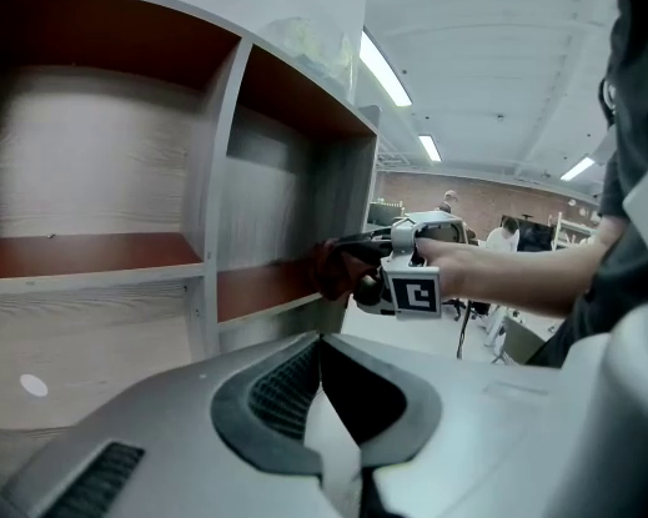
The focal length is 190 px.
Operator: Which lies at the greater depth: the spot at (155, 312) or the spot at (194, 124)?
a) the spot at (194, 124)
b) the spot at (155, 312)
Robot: b) the spot at (155, 312)
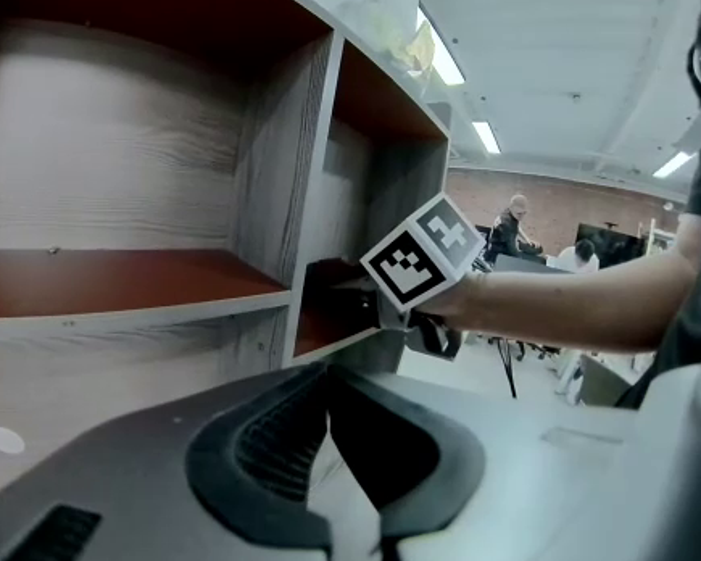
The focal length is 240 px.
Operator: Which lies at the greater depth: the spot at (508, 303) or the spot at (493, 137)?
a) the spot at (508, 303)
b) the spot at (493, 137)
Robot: b) the spot at (493, 137)
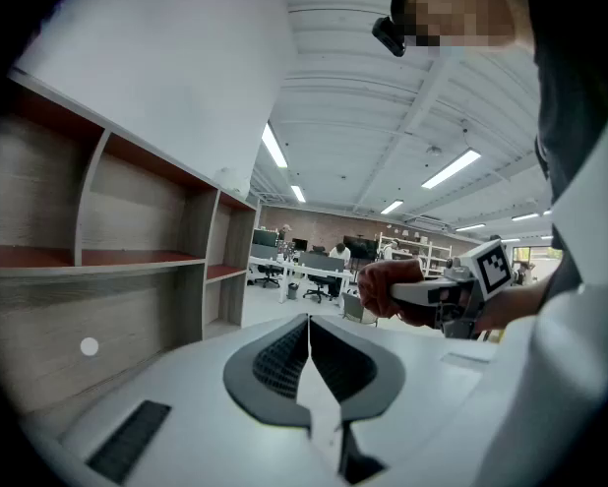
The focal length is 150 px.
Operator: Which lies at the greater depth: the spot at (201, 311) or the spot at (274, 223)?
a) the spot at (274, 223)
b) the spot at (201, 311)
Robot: a) the spot at (274, 223)
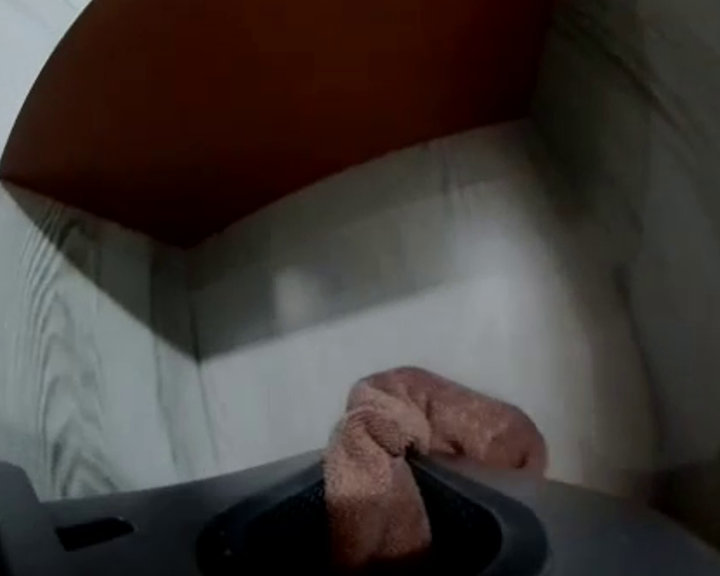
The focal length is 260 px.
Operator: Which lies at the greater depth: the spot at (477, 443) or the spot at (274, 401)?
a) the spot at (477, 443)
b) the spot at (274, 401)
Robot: b) the spot at (274, 401)
